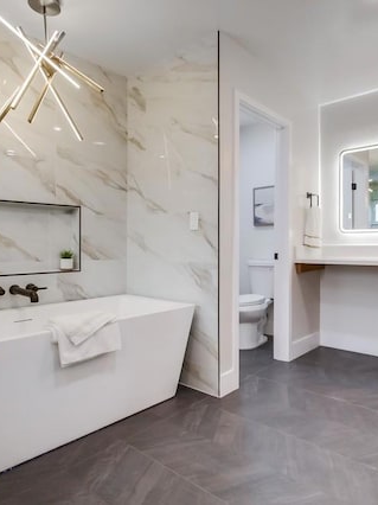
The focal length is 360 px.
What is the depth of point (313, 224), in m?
3.48
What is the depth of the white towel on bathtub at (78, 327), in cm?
191.2
